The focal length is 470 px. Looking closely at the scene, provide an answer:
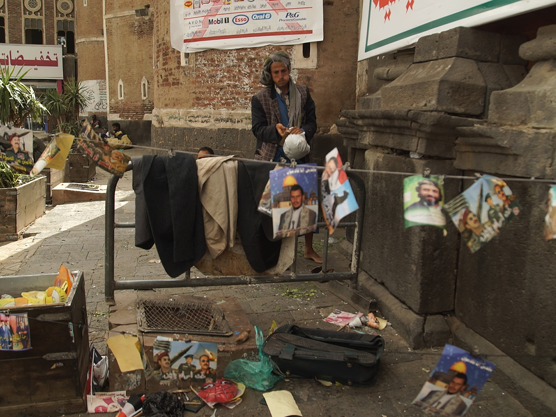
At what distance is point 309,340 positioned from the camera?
3.04 m

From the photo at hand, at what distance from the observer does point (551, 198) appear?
2157mm

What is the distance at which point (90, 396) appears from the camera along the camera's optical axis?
277 cm

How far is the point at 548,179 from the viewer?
240 cm

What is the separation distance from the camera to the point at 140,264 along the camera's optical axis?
5.29 m

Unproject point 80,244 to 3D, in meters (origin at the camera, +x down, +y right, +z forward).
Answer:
(0.46, -2.53, 6.06)

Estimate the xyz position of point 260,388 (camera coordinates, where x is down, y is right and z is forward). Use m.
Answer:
(1.11, -0.10, 2.89)

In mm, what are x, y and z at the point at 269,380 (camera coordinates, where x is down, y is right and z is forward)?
(1077, -54, 2932)

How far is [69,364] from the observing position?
266 centimetres

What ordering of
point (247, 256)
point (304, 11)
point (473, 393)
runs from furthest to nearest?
point (304, 11)
point (247, 256)
point (473, 393)

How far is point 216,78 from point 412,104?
510 centimetres

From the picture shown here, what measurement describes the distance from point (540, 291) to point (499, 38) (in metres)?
1.83

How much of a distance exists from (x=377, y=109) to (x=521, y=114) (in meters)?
1.18

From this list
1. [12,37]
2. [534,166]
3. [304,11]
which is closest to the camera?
[534,166]

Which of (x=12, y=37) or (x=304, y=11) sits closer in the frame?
(x=304, y=11)

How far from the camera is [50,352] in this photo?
2634 mm

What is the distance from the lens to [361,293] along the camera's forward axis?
419 cm

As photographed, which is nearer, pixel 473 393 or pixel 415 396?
pixel 473 393

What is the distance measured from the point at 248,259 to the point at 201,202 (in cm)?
52

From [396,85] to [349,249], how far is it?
206 centimetres

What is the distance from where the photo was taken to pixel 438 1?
3439mm

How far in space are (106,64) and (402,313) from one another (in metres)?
23.6

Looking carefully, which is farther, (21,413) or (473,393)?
(21,413)
